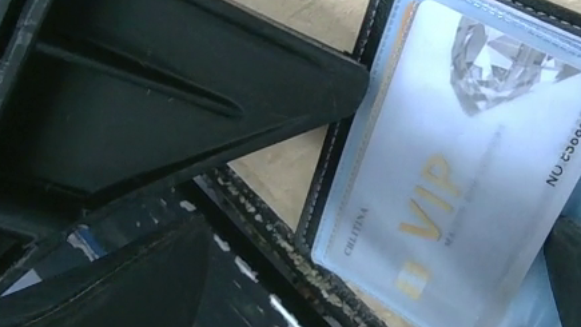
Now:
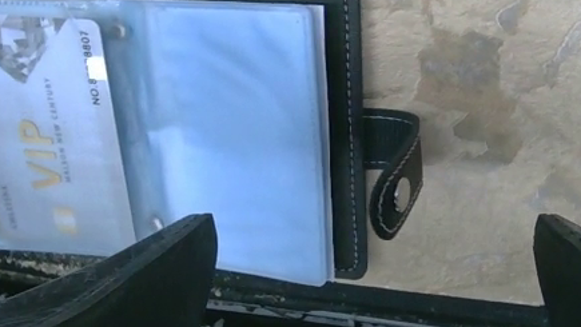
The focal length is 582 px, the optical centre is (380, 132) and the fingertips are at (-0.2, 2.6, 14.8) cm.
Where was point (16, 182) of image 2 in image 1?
[382, 212]
